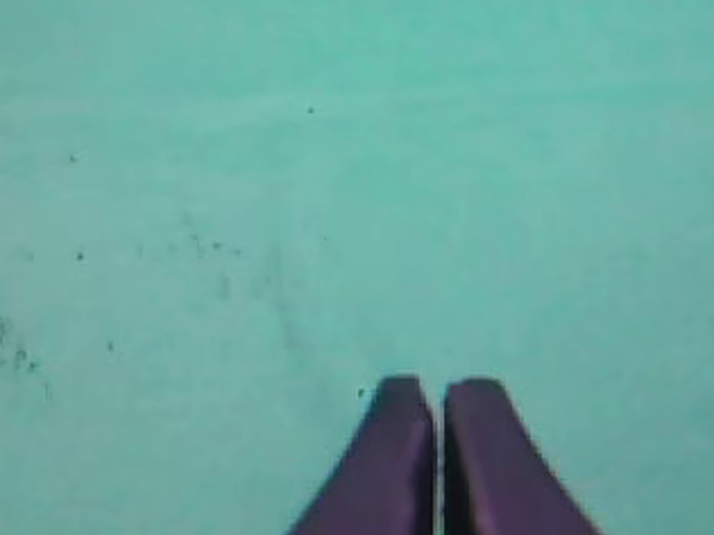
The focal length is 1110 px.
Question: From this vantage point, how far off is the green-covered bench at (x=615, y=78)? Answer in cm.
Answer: 38cm

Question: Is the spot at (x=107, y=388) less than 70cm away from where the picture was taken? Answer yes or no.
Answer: yes

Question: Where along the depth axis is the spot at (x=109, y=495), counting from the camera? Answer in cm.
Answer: 30cm

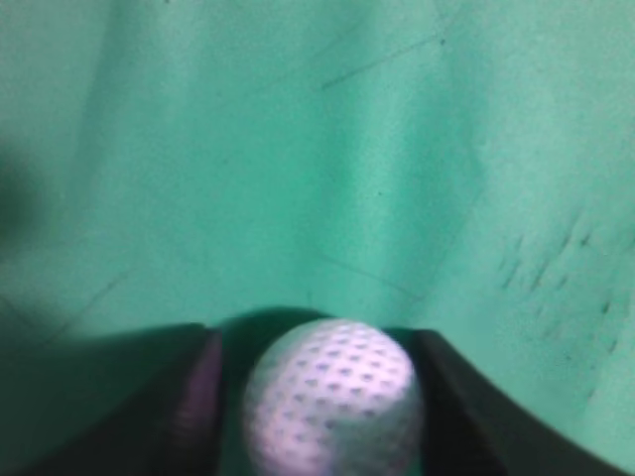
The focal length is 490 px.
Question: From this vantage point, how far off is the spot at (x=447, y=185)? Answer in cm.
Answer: 13cm

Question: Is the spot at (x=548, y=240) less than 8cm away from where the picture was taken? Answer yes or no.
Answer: no

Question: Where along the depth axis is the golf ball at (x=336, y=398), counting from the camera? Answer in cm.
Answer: 9cm

